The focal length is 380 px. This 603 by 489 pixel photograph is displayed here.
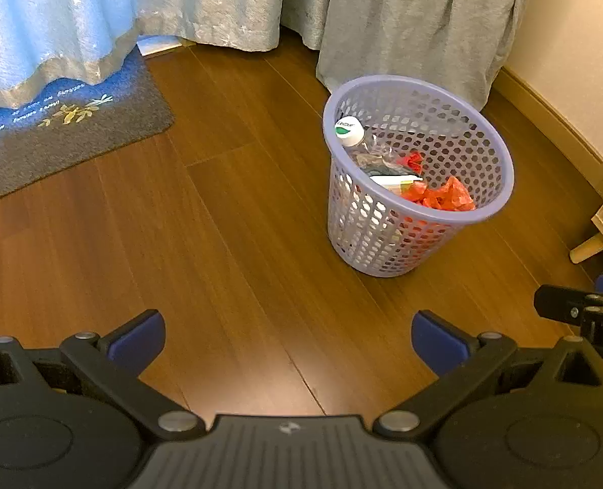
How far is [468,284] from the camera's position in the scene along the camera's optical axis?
1.857 ft

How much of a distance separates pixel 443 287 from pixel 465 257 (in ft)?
0.25

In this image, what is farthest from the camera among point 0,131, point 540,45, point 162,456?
point 540,45

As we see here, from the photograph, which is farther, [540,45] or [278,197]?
[540,45]

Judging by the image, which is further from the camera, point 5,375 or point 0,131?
point 0,131

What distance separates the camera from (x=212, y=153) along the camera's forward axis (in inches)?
25.16

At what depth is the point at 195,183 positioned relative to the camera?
602mm

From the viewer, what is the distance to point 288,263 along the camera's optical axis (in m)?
0.55

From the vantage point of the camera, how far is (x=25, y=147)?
59.7 cm

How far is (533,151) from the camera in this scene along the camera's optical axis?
78.5 cm

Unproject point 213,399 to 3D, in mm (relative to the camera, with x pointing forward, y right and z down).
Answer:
(439, -108, 195)

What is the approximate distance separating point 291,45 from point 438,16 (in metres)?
0.42

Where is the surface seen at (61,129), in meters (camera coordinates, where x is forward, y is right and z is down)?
(0.631, -0.483, -0.227)

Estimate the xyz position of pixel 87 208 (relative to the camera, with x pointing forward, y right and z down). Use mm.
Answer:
(551, -348, -55)

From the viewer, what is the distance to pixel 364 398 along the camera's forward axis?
1.512 ft

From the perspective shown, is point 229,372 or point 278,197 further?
point 278,197

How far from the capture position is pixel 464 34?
1.828 ft

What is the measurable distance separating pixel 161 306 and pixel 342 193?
28.3 centimetres

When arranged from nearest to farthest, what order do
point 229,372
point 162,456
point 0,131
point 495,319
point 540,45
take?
1. point 162,456
2. point 229,372
3. point 495,319
4. point 0,131
5. point 540,45

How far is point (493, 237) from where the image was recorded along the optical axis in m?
0.62

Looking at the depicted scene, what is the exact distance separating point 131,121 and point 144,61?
222mm

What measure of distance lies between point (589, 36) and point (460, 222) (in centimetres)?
73.5

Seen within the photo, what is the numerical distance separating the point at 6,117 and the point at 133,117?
0.34 meters
